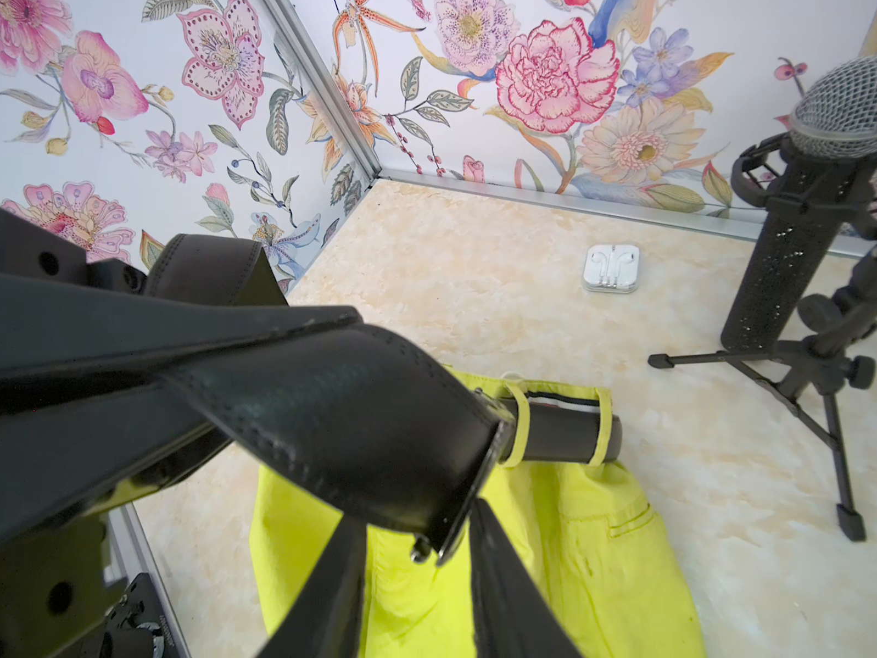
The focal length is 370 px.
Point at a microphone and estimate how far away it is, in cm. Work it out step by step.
Location: (803, 208)
Edges: (748, 149), (845, 221)
Size in the image = √((845 − 748)² + (221 − 149)²) = 121 px
True size ≈ 7.8 cm
Depth = focal length × true size / size in the image = 370 × 7.8 / 121 = 23.9 cm
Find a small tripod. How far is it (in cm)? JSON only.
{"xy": [832, 322], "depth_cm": 21.5}
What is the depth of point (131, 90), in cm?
52.5
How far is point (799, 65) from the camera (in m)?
0.308
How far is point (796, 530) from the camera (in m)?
0.284
